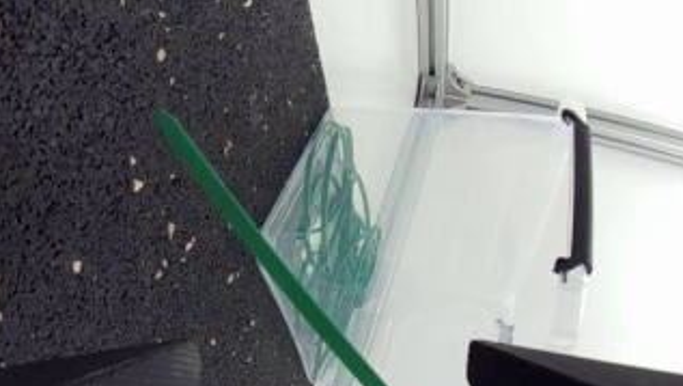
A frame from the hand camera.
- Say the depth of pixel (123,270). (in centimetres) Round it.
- Its depth is about 17 cm.
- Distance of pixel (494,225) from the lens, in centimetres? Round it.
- Maybe 26 cm.
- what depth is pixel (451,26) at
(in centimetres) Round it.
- Around 72 cm.
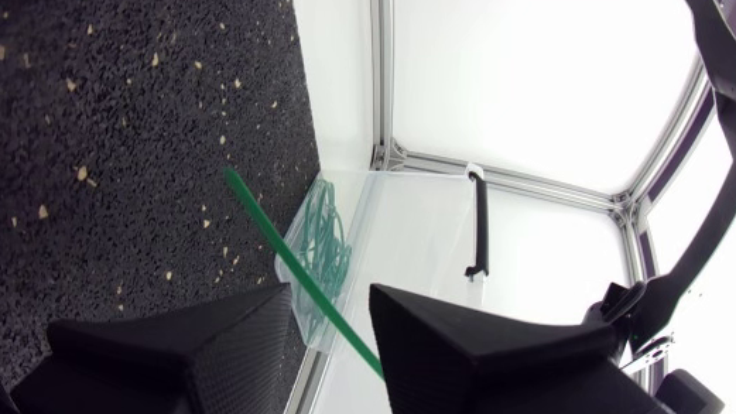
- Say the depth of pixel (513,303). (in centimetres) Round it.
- Its depth is about 62 cm.
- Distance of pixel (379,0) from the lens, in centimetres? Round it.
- Maybe 51 cm.
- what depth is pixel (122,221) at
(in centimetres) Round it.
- Around 11 cm.
